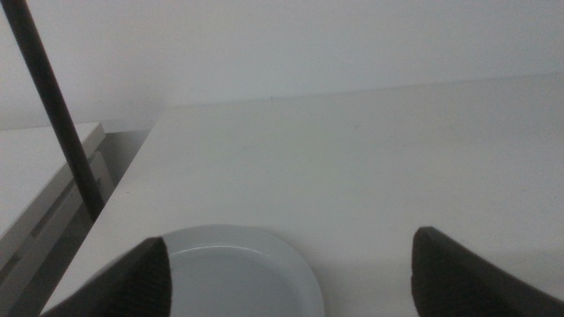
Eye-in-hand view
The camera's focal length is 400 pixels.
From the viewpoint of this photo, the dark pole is 0.41 meters away.
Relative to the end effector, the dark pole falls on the left.
